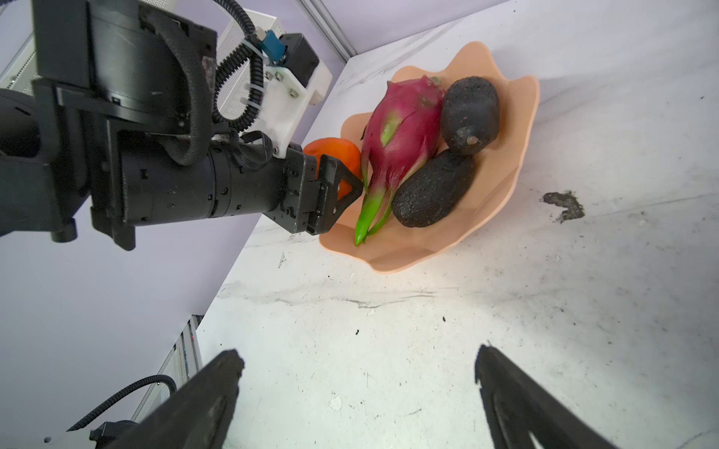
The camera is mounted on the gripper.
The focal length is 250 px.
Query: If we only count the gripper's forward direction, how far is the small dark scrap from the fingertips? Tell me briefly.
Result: About 13.3 centimeters.
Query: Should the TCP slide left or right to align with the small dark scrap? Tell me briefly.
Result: Right, judging by the image.
